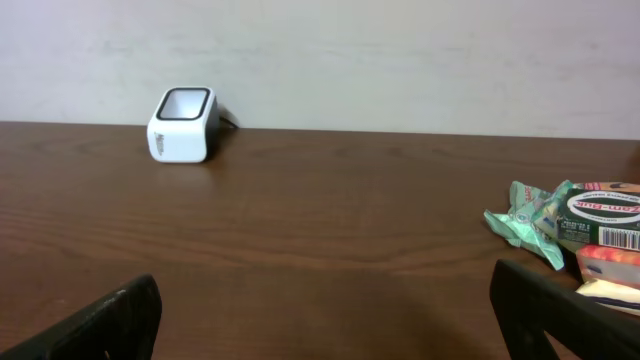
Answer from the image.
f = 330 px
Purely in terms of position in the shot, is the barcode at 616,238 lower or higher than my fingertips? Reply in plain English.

The barcode at 616,238 is higher in the shot.

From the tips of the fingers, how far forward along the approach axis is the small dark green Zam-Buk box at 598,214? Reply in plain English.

7.1 in ahead.

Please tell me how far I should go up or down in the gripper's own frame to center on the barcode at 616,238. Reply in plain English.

The TCP, moving up or down in the tool frame to center on the barcode at 616,238, needs to go 3.5 in down.

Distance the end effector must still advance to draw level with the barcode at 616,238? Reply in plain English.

6.2 in ahead.

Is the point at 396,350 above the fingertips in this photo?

No.

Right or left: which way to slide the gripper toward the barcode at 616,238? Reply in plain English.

The answer is right.

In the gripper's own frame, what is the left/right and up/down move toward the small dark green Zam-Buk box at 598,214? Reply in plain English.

Shift 10.0 in to the right and 3.1 in down.

